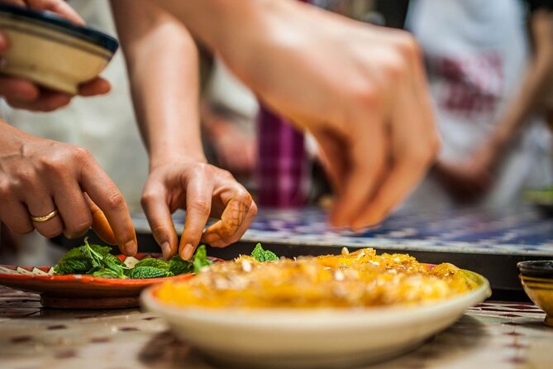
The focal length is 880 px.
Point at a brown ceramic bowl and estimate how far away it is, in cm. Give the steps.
Pixel: (539, 285)
Edge pixels: (531, 261), (552, 326)
Apparent size = sqrt((552 - 531)^2 + (326 - 261)^2) = 68 px
Real size: about 6.1 cm
Distance = focal length * real size / apparent size = 880 * 6.1 / 68 = 78.9 cm
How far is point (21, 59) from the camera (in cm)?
89.1
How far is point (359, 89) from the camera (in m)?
0.780
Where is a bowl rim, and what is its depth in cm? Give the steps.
Pixel: (312, 312)
Edge pixels: (148, 309), (490, 294)
Apparent size = sqrt((490 - 148)^2 + (309 - 294)^2) = 342 px
Real size: about 24.2 cm
Distance = focal length * real size / apparent size = 880 * 24.2 / 342 = 62.3 cm
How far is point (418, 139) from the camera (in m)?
0.835
